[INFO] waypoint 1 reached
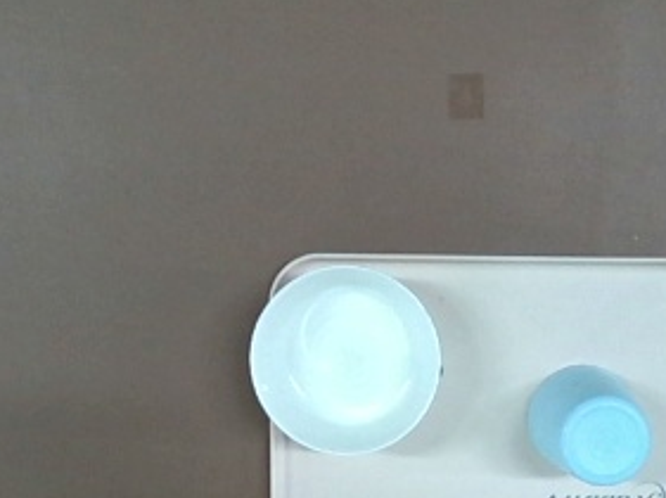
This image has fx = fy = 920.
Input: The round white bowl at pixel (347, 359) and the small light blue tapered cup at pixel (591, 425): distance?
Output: It's about 168 mm.
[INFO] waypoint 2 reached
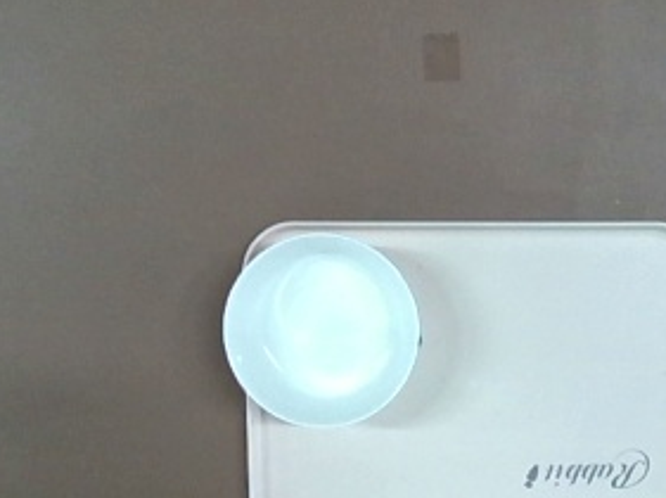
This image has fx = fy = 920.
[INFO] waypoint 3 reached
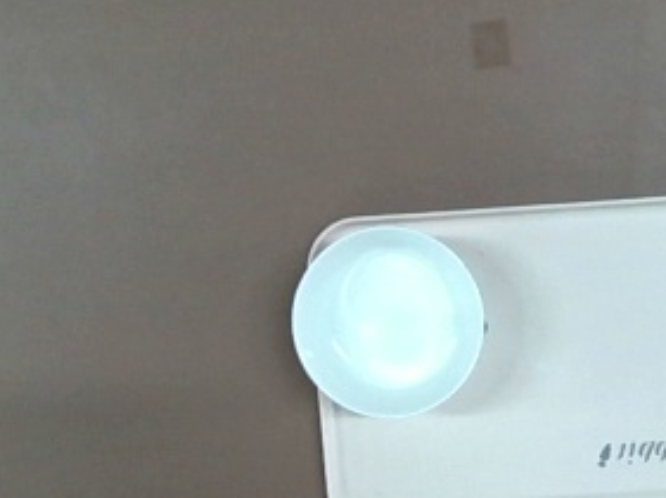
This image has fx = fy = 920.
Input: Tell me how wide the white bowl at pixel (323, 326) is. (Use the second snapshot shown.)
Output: 120 mm or so.
